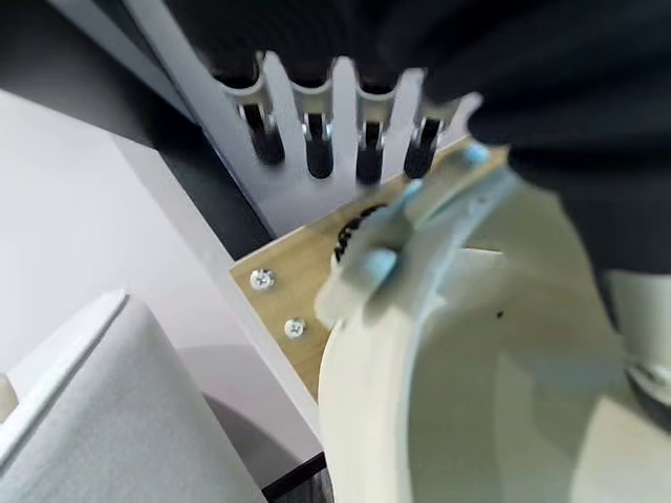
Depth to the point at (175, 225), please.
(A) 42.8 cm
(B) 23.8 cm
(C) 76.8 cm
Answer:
B
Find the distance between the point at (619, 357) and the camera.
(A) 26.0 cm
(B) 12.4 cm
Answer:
B
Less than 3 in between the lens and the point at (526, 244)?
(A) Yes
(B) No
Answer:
B
